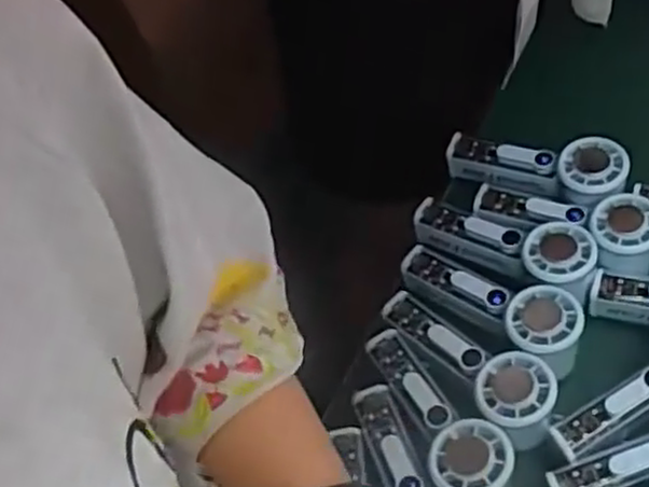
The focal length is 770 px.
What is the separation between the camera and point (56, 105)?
8.94 inches

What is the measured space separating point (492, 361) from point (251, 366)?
0.793 ft

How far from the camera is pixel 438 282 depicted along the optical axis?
604 millimetres

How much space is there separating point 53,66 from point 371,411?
380 mm

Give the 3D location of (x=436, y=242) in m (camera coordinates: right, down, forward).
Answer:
(0.094, 0.001, 0.638)

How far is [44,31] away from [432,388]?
38.3 cm

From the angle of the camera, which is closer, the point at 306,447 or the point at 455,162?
the point at 306,447

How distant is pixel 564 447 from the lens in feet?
1.665

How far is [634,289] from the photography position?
1.854ft

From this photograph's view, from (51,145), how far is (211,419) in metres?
0.154

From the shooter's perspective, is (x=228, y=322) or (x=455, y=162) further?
(x=455, y=162)

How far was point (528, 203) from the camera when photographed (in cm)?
62.3

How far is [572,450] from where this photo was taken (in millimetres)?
509

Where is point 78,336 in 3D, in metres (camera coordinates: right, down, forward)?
(-0.062, 0.026, 0.213)

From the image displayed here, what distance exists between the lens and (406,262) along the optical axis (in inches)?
24.82

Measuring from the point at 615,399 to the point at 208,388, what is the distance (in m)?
0.308

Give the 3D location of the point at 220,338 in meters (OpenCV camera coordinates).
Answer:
(-0.043, 0.043, 0.345)

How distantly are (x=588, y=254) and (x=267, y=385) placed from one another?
319mm

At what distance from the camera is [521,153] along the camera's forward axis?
0.649 meters

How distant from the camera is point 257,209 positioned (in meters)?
0.379
